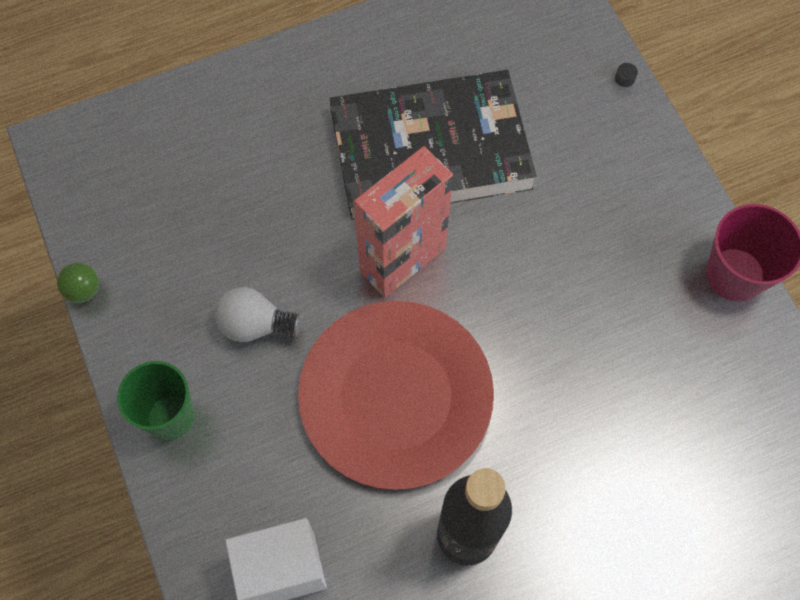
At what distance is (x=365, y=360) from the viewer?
1.066m

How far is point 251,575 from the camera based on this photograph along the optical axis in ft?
2.971

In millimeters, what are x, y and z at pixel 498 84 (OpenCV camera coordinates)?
(112, -244, 1161)

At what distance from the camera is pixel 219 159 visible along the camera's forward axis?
115.9 centimetres

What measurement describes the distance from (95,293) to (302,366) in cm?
23.3

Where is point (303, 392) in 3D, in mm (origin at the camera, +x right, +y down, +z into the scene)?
(-98, 94, 1041)

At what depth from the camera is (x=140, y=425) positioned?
37.85 inches

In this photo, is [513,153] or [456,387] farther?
[513,153]

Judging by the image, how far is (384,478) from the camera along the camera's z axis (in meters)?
1.010

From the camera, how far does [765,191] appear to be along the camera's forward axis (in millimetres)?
2059

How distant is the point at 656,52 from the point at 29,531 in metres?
1.566

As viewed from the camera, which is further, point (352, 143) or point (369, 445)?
point (352, 143)

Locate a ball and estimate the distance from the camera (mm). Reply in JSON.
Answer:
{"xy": [77, 282], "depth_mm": 1059}

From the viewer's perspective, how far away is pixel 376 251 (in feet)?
3.291

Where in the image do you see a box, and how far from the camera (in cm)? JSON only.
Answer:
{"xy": [403, 221], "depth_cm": 96.2}

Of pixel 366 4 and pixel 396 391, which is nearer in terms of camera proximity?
pixel 396 391

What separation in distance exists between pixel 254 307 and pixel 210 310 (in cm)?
7.7

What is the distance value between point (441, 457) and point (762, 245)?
0.412 metres

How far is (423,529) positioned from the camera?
100.6cm
